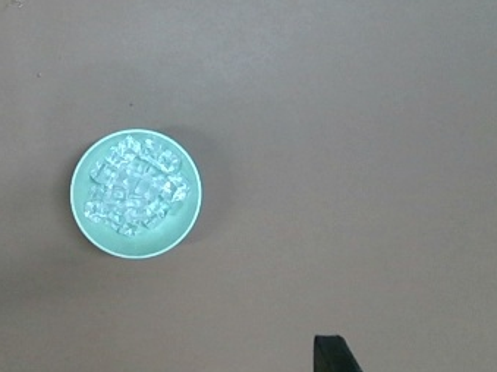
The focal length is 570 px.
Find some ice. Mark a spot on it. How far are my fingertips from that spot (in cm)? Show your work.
Where the fingertips would meet: at (147, 347), depth: about 16.4 cm
Ice: at (135, 194), depth: about 60.9 cm
Forward = object depth - fingertip depth = 60.9 - 16.4 = 44.5 cm
Right of the fingertips: about -4.2 cm
Down from the fingertips: about -0.3 cm
Straight-line distance = sqrt(forward^2 + right^2 + down^2) = sqrt(44.5^2 + (-4.2)^2 + (-0.3)^2) = 44.7 cm
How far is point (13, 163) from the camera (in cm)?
62.1
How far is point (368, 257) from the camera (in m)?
0.66
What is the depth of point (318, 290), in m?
0.66
